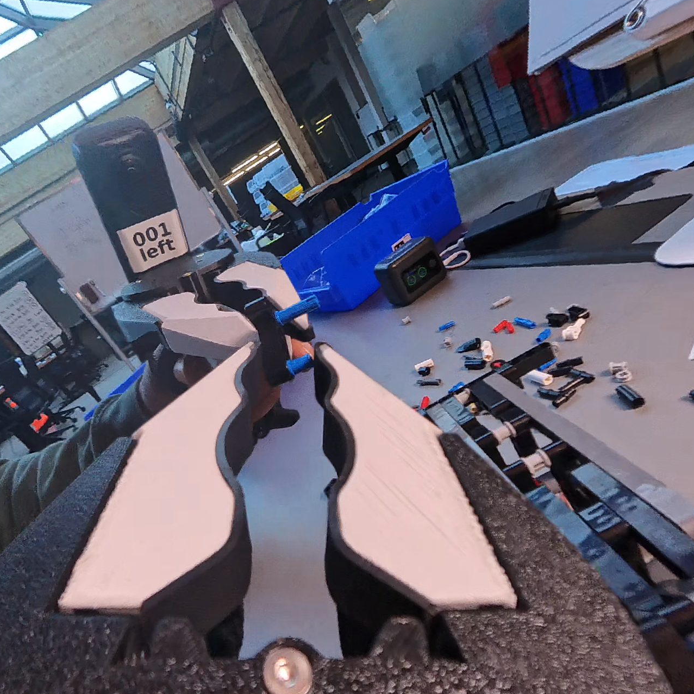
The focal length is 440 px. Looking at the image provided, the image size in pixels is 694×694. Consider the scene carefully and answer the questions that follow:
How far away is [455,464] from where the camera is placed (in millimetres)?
89

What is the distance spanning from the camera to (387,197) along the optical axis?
82.2 centimetres

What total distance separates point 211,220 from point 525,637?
2738 millimetres

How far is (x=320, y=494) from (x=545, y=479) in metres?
0.195

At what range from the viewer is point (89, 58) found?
4556 millimetres

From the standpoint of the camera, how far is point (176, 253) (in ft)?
0.926

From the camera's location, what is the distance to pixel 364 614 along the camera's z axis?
0.070 meters

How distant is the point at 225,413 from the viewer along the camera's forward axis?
9.7cm

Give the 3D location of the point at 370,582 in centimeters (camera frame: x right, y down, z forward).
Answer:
(0.3, 3.7, 6.6)

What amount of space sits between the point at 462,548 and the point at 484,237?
1.901 ft

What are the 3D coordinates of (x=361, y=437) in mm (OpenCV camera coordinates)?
(3, 20, 94)

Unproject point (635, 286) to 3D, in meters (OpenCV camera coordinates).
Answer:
(0.216, -0.042, 0.373)

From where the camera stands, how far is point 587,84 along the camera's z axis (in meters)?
4.452

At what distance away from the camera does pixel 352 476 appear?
8.3 cm

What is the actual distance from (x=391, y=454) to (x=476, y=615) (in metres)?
0.034

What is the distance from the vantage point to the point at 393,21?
540.2 cm
